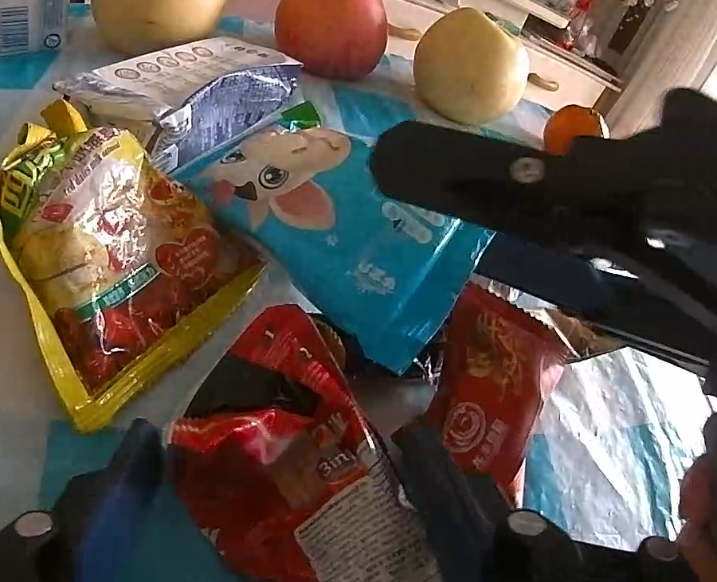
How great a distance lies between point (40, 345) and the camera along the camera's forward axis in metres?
0.10

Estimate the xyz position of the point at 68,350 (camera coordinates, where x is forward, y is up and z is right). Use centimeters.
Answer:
(10.9, -1.5, -7.4)

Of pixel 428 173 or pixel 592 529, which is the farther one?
pixel 592 529

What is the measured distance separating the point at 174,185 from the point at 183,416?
0.07m

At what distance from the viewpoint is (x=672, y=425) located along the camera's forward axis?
0.682 feet

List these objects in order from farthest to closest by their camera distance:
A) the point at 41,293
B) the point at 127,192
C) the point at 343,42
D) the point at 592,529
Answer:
1. the point at 343,42
2. the point at 592,529
3. the point at 127,192
4. the point at 41,293

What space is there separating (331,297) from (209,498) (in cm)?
6.4

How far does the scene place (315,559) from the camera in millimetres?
96

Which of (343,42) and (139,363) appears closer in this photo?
(139,363)

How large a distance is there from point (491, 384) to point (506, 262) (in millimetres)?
46

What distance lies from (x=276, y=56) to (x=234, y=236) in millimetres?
140

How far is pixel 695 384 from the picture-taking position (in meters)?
0.24

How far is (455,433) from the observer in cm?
13.0

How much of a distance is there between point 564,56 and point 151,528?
1.69 m

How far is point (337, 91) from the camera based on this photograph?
284mm

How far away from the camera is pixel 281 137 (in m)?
0.17

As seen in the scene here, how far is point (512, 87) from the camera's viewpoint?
0.29 m

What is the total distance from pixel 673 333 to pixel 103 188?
0.592ft

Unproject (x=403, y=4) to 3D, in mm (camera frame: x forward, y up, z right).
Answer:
(1167, 776, 149)

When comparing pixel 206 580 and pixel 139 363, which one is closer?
pixel 206 580

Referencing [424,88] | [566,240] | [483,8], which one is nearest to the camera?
[566,240]

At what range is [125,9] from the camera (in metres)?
0.21

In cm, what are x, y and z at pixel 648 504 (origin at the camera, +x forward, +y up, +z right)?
(16.9, -8.8, 12.9)
